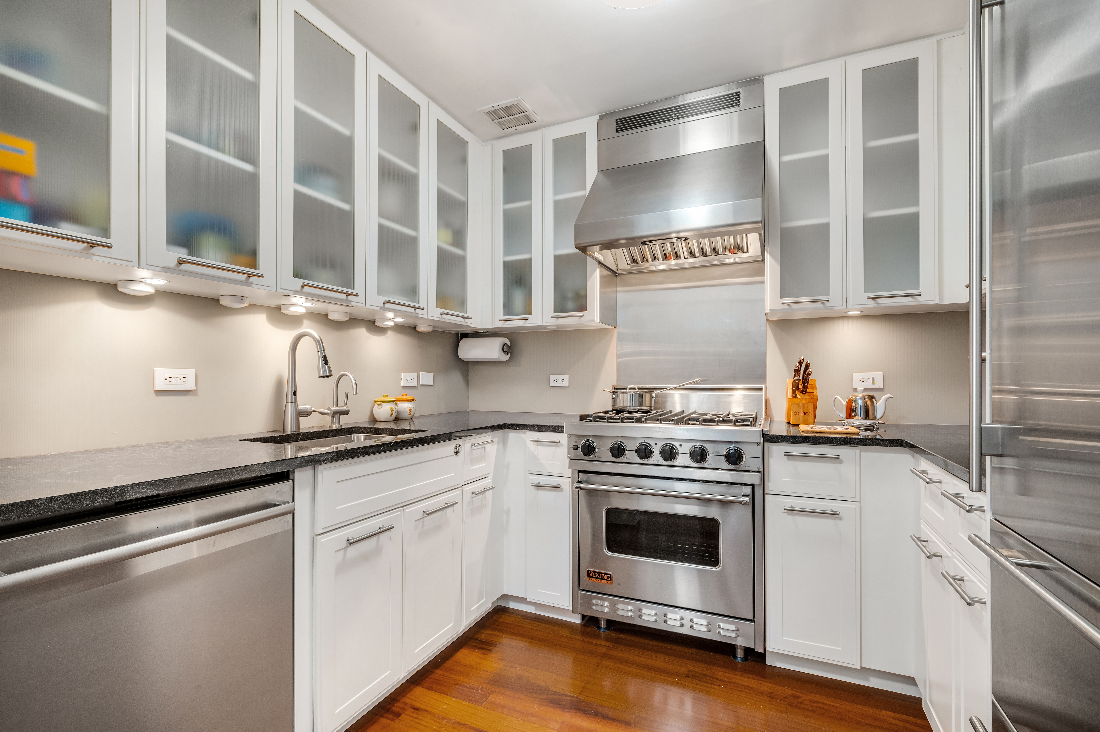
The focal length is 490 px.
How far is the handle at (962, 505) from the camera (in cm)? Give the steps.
Edges: (942, 490), (978, 511)
True size ~ 9.5 cm
Size in the image = sqrt((978 - 942)**2 + (511 - 490)**2) = 42 px
Distance from the camera = focal length * true size / size in the image = 490 * 9.5 / 42 = 110.8 cm
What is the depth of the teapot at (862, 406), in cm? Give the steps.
Edges: (833, 400), (885, 408)
True size ~ 22.2 cm
Size in the image = sqrt((885 - 833)**2 + (408 - 400)**2) = 53 px
Distance from the camera = focal length * true size / size in the image = 490 * 22.2 / 53 = 205.2 cm
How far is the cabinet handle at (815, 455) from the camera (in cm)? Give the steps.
Edges: (783, 453), (840, 457)
True size ~ 20.5 cm
Size in the image = sqrt((840 - 783)**2 + (457 - 453)**2) = 57 px
Distance from the camera = focal length * true size / size in the image = 490 * 20.5 / 57 = 176.2 cm
